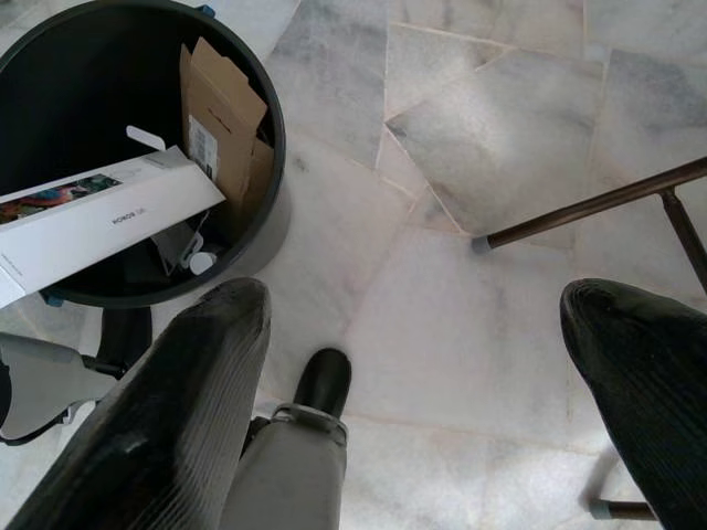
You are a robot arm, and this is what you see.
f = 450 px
The spot at 578,500 is how far from the camera, in centimeters? Format: JSON
Answer: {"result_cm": 66.0}
Is the spot at 232,52 further back in the scene than the spot at 541,176? Format: JSON
Answer: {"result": false}
How much is the distance from the spot at 409,513 to the spot at 368,216, in centimeters? Format: JSON
Answer: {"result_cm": 43.9}
Compute the norm of the vector from the spot at 541,176 to the spot at 578,500. In centimeters, please. Format: JSON
Answer: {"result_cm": 48.9}
does the spot at 664,495 sit closer to the lens than the spot at 463,401 does
Format: JSON
Answer: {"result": true}
